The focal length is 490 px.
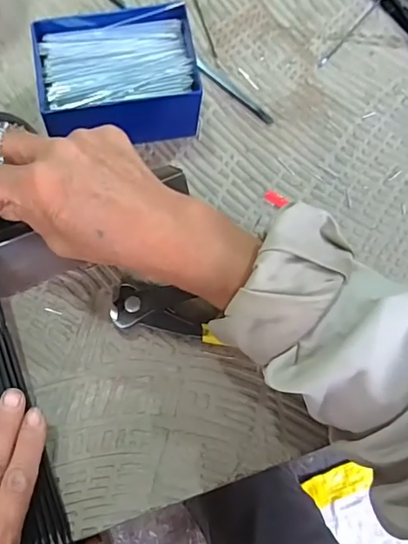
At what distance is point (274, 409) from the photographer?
0.317 m

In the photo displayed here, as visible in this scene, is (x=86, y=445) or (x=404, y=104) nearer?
(x=86, y=445)

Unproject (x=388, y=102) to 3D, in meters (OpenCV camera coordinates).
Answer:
(0.136, -0.124, 0.416)

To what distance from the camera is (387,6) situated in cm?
44.7

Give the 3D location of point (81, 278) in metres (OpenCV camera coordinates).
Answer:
(-0.086, 0.006, 0.338)

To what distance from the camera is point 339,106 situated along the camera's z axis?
410mm

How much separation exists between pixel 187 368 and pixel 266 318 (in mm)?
85

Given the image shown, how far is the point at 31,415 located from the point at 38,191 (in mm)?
130

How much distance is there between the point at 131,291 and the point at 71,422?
0.095m

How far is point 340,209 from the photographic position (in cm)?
37.5

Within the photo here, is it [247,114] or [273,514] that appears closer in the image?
[247,114]

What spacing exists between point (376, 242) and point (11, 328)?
0.260 metres

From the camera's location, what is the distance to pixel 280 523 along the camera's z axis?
0.457 m

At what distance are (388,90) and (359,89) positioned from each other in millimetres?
22

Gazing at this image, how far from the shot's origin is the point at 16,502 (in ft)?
0.848

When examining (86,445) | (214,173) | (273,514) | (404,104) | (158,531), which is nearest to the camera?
(86,445)

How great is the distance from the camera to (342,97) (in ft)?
1.354

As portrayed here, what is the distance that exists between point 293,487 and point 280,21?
420 millimetres

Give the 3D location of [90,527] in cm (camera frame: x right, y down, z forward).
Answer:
(-6.9, 15.7, 28.0)

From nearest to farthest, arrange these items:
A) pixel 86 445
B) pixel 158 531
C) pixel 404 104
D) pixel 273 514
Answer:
pixel 86 445
pixel 404 104
pixel 273 514
pixel 158 531

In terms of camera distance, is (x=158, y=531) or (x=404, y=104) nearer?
(x=404, y=104)

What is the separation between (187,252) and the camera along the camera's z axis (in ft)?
0.882

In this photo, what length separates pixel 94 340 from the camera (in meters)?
0.322
